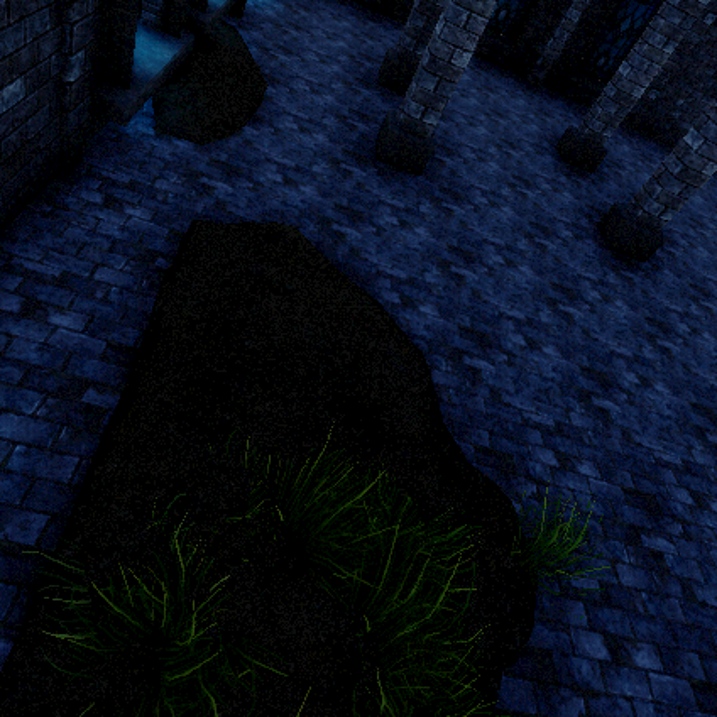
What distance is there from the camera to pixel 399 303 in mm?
5546

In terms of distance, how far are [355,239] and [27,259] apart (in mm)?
3218

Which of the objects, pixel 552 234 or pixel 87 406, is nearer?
pixel 87 406

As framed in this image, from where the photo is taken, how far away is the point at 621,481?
5055 millimetres

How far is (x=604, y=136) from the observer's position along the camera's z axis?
10278mm

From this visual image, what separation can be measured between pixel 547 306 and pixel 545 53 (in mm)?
10258

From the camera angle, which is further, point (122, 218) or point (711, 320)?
point (711, 320)

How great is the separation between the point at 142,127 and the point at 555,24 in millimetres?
11920

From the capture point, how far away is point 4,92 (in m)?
3.52

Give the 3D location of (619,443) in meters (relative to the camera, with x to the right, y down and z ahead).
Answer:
(2.55, 0.81, 5.40)

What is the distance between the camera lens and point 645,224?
824 centimetres

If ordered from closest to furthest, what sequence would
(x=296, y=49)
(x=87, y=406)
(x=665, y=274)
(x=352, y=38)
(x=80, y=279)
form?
(x=87, y=406) < (x=80, y=279) < (x=665, y=274) < (x=296, y=49) < (x=352, y=38)

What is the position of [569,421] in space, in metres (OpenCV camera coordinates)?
(2.04, 0.59, 5.33)

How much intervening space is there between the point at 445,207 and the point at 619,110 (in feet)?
17.0

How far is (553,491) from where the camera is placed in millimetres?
4652

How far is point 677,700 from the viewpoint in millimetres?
3834

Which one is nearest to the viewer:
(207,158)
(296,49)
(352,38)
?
(207,158)

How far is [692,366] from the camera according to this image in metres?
7.01

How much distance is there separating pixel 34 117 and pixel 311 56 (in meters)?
6.59

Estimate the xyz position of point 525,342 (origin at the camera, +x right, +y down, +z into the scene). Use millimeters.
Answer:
(1817, -201, 5934)

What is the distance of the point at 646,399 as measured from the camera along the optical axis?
609cm

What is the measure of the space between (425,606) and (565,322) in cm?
433
